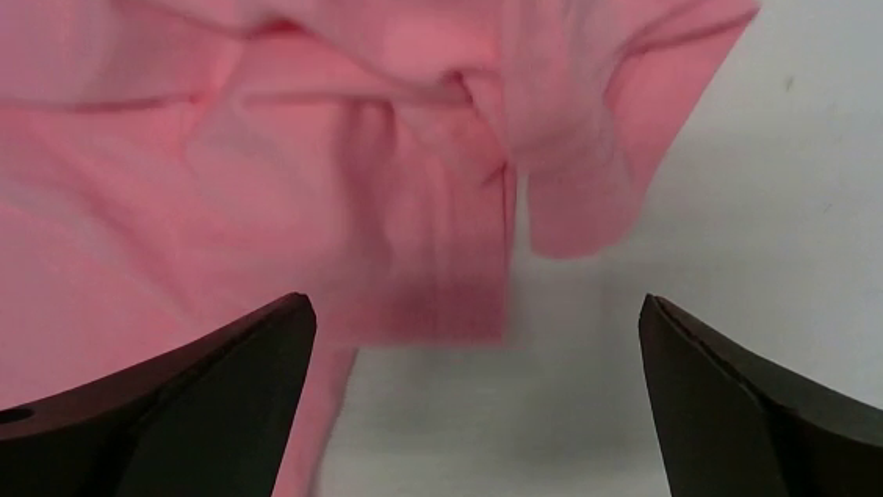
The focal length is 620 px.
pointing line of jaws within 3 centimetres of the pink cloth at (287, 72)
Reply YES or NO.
NO
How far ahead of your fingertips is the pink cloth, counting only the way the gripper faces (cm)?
around 7.9 centimetres
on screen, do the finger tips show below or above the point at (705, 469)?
above
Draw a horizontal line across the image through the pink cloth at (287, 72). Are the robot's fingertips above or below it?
below
